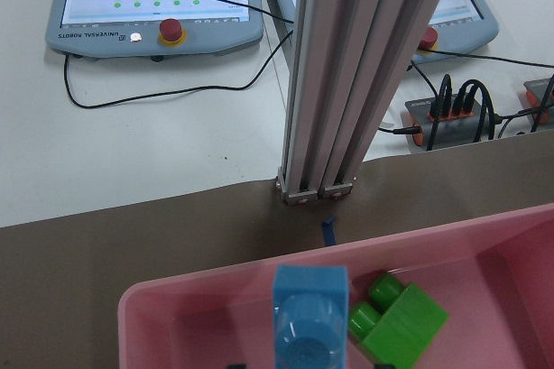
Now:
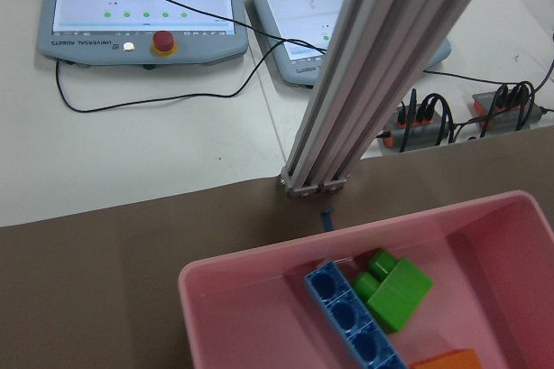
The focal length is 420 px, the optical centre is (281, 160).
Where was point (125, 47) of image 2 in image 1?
[132, 38]
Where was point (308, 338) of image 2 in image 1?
out of view
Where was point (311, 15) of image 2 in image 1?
hidden
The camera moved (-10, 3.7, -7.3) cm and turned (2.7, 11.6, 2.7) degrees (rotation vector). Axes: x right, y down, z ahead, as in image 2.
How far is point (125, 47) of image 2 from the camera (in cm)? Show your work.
In image 1: (132, 38)
Lens distortion: small
Without the rotation = (132, 38) rotated by (-2.7, -11.6, -2.7) degrees = (24, 58)
Disparity in x = 24 - 125 = -101 px
Pixels from centre = 24 - 281 = -257 px
Depth = (focal length * move right - pixels from centre * move ahead) / disparity = (420 * (-10) - (-257) * (-7.3)) / (-101) = (-4200 - 1876.1) / (-101) = -6076.1 / (-101) = 60.2 cm
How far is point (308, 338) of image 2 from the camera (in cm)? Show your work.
In image 1: out of view, so can't triangulate
Estimated depth ≈ 37.6 cm
